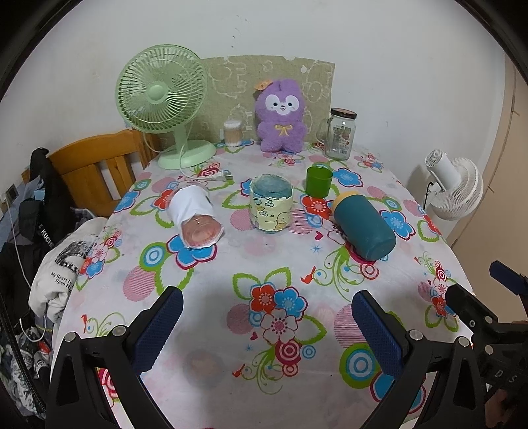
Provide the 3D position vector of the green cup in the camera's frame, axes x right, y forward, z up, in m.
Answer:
(0.104, 0.387, 0.108)
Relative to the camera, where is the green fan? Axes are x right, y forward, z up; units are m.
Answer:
(-0.209, 0.290, 0.291)
